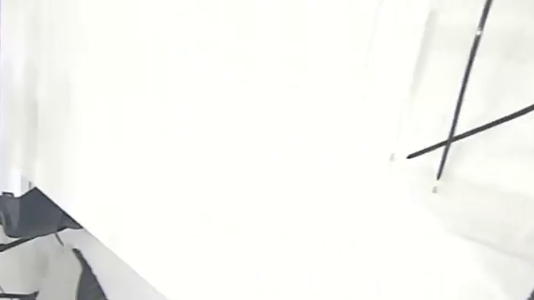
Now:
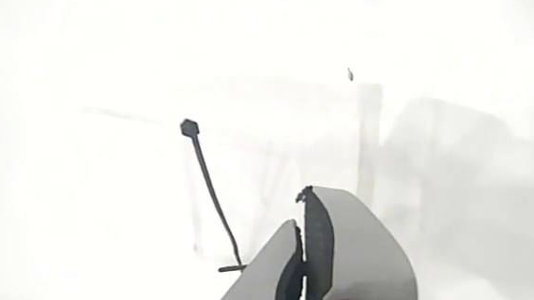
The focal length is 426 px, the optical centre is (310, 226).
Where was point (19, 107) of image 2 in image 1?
[267, 23]
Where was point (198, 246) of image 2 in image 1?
[396, 154]
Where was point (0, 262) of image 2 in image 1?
[164, 173]
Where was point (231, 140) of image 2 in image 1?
[480, 44]
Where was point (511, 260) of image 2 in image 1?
out of view
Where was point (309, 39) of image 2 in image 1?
out of view
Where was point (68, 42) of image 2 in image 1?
out of view
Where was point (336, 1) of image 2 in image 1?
out of view
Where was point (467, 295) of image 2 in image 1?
out of view
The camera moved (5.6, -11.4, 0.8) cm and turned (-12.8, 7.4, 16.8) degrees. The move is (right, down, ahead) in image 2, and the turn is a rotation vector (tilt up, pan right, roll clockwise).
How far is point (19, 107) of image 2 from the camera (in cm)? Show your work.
Match in image 1: (267, 23)
Lens distortion: too large to triangulate
Depth by eye ≈ 24.5 cm
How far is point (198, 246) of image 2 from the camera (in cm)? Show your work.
Match in image 1: (396, 154)
Lens distortion: small
Corrected for the turn = (396, 154) rotated by (12.8, -7.4, -16.8) degrees = (304, 38)
Parallax in y = 38 - 246 = -208 px
Pixels from centre = 38 - 226 = -188 px
Depth = (focal length × move down - pixels from centre × move ahead) / parallax = (426 × (-11.4) - (-188) × 0.8) / (-208) = (-4856.4 - (-150.4)) / (-208) = -4706 / (-208) = 22.6 cm
